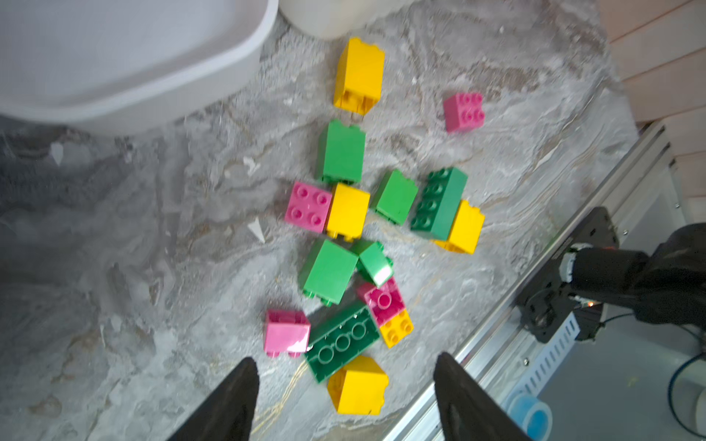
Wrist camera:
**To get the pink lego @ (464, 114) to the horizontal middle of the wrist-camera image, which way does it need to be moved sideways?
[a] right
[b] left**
[b] left

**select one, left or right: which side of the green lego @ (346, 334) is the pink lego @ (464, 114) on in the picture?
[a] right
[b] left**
[a] right

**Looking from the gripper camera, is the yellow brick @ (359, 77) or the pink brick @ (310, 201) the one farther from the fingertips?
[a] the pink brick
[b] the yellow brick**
[b] the yellow brick

